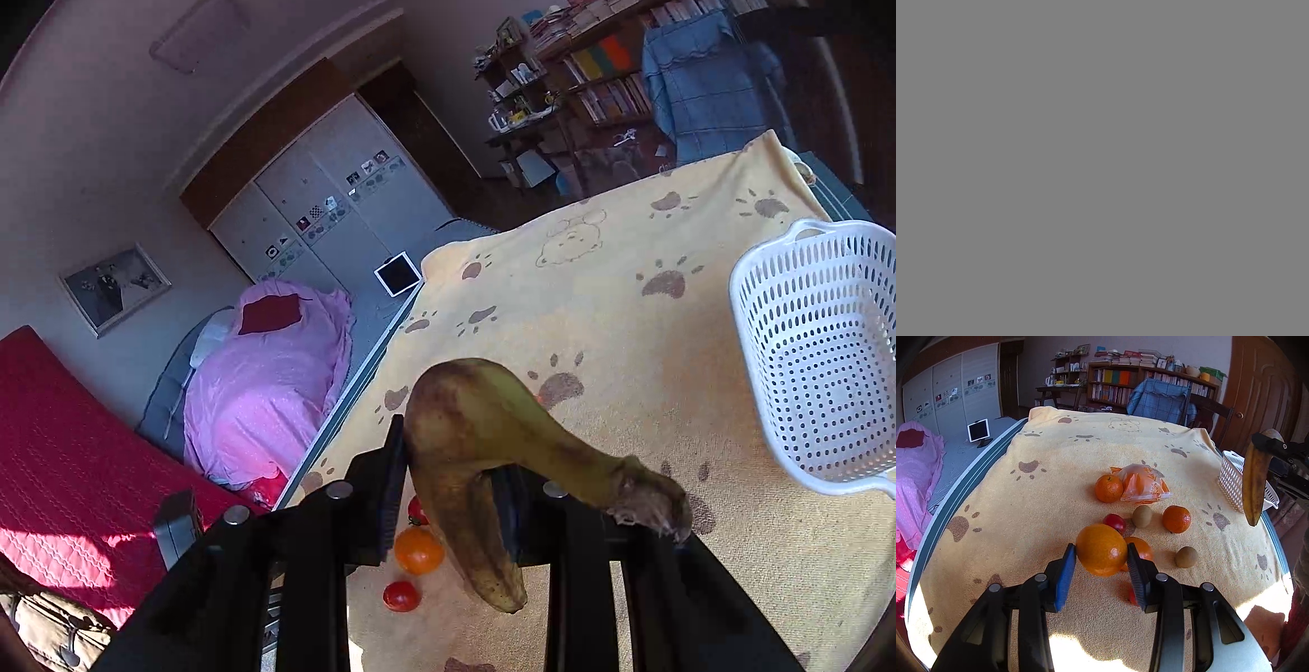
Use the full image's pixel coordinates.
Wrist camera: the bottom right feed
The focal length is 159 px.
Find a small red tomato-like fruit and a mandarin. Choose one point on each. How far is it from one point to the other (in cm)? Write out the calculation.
Small red tomato-like fruit: at (1115, 522), depth ≈ 18.0 cm
Mandarin: at (1176, 519), depth ≈ 18.5 cm
Gap in the image plane ≈ 7.9 cm
Depth gap = 18.5 − 18.0 = 0.5 cm
Distance = √(gap in the image plane² + depth gap²) = √(7.9² + 0.5²) = 7.9 cm
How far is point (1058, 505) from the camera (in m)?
0.22
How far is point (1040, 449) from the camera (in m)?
0.31
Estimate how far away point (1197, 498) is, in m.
0.26
